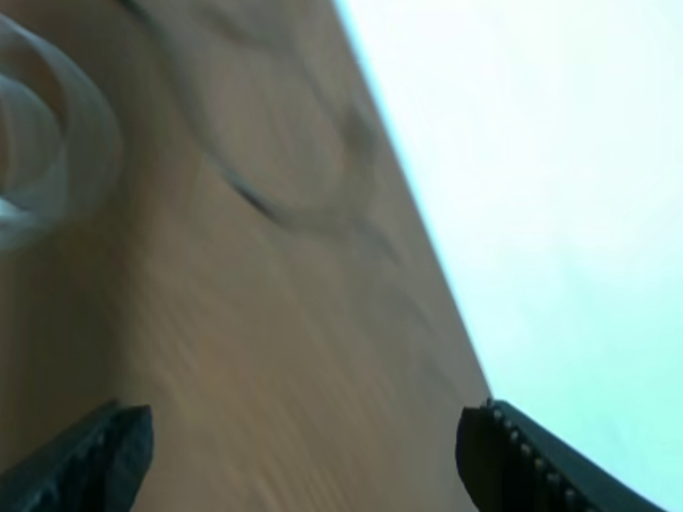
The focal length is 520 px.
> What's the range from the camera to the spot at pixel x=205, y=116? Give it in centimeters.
36.9 cm
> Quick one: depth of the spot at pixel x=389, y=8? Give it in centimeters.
46.8 cm
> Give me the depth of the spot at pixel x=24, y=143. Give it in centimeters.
27.4 cm
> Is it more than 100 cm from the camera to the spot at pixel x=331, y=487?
No
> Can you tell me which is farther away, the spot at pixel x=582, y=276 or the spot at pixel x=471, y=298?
The spot at pixel x=471, y=298
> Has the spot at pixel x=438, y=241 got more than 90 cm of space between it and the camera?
No
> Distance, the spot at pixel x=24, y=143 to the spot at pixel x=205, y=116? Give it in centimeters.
12.8 cm
